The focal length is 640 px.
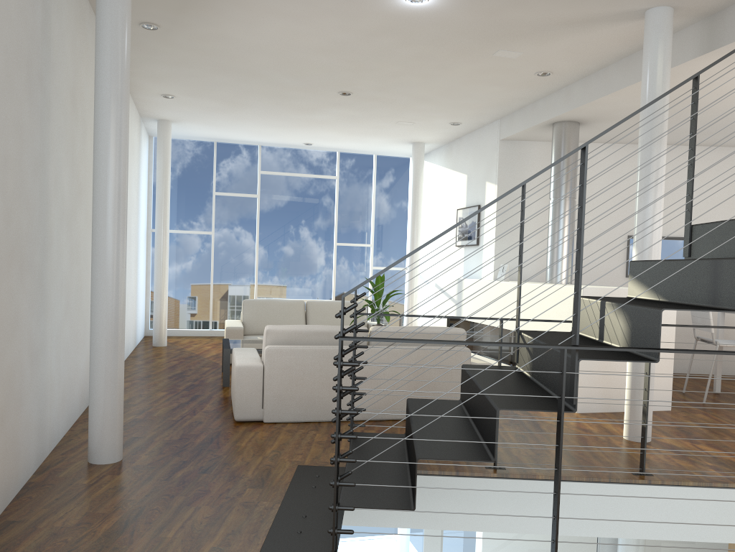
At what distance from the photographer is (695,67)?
3838 mm

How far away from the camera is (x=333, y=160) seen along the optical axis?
826cm

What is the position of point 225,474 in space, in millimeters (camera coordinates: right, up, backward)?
(-623, -795, -2781)

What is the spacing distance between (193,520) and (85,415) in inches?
70.2

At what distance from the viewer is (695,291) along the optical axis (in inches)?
88.8

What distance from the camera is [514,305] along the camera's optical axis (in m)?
5.14

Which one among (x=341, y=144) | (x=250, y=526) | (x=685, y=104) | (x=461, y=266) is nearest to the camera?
(x=250, y=526)

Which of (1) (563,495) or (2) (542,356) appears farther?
(1) (563,495)

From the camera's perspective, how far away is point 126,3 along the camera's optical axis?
2.82m

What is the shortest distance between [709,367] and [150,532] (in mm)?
5725

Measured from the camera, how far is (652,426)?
396 cm

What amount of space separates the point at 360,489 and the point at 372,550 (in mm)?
6522

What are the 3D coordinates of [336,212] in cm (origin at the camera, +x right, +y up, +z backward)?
(-40, 104, -828)

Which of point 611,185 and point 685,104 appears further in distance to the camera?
point 611,185

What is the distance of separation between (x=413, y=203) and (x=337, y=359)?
18.7 feet

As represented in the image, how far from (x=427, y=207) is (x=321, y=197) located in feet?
4.50

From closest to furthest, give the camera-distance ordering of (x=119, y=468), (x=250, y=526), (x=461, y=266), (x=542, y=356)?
(x=250, y=526)
(x=542, y=356)
(x=119, y=468)
(x=461, y=266)

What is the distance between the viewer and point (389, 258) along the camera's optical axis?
851cm

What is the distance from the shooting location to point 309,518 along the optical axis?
2.33 meters

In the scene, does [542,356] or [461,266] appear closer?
[542,356]

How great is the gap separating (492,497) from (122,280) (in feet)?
6.42

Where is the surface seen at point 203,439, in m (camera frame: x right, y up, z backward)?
(-0.86, -0.76, -3.32)

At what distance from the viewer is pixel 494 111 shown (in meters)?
5.87
